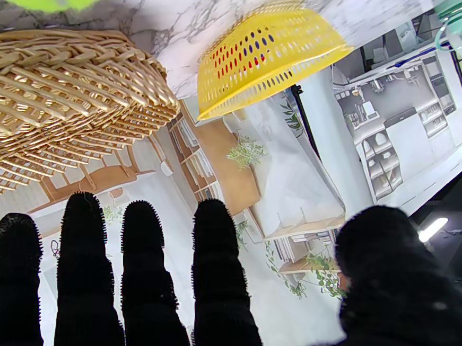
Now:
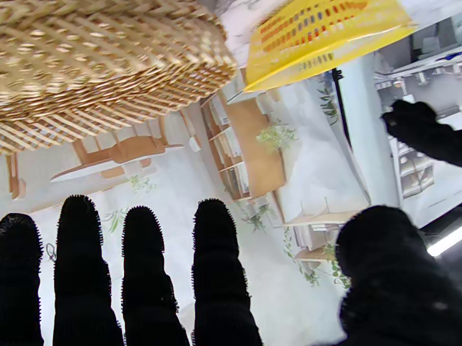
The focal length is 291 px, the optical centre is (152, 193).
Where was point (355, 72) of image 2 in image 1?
[314, 85]
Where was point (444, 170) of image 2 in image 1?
[410, 168]
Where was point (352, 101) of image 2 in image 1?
[315, 113]
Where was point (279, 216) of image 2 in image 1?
[259, 232]
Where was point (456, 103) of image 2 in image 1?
[412, 105]
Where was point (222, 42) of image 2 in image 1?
[160, 79]
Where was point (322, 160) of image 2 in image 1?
[293, 172]
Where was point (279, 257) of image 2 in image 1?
[263, 273]
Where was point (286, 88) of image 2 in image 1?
[249, 107]
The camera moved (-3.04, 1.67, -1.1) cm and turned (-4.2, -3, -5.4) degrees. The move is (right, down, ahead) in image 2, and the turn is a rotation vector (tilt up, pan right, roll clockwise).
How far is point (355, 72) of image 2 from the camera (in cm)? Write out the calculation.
In image 1: (314, 85)
Lens distortion: small
Corrected for the turn = (314, 85) rotated by (4.2, 3, 5.4) degrees = (351, 74)
Parallax in x = 351 - 355 = -4 px, too small to triangulate
Depth by eye ≈ 172.1 cm
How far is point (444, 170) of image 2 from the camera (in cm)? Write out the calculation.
In image 1: (410, 168)
Lens distortion: too large to triangulate
Depth by eye ≈ 215.3 cm
